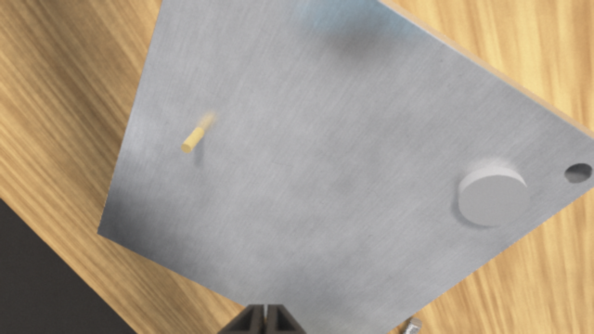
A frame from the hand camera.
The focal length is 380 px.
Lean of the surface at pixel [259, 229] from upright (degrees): 90
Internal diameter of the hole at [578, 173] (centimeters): 1
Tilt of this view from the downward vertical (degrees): 36
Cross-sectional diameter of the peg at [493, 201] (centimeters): 3
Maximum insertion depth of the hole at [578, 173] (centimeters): 1
